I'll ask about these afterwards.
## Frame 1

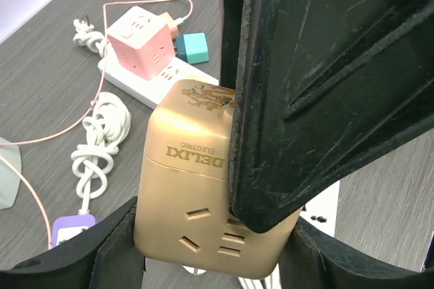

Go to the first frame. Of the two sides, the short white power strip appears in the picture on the left.
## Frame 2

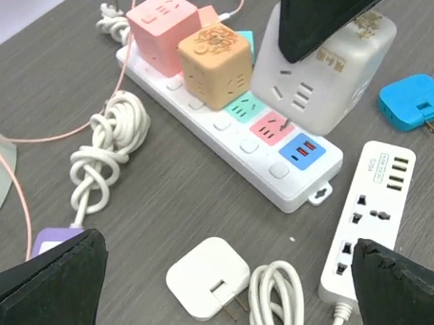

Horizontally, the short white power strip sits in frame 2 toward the right.
